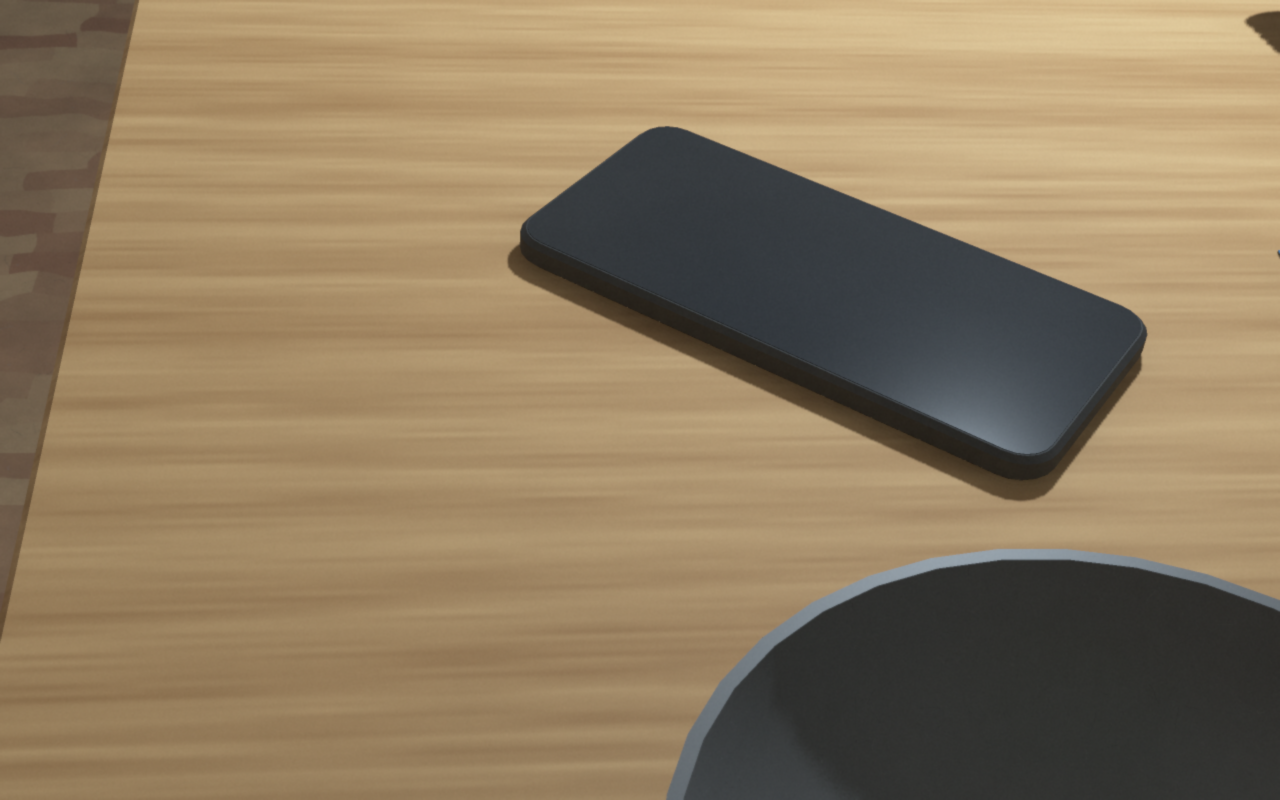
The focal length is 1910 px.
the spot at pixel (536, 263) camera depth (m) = 0.52
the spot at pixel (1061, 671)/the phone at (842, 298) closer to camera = spot at pixel (1061, 671)
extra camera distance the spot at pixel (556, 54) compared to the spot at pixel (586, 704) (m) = 0.21
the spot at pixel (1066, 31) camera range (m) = 0.64
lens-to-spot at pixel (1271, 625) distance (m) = 0.38
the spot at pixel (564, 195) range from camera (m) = 0.53
